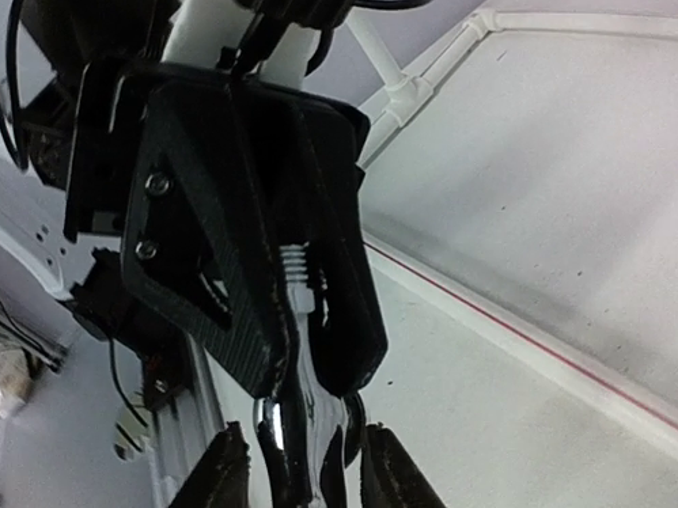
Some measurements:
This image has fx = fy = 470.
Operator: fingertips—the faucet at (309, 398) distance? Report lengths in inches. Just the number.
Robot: 0.6
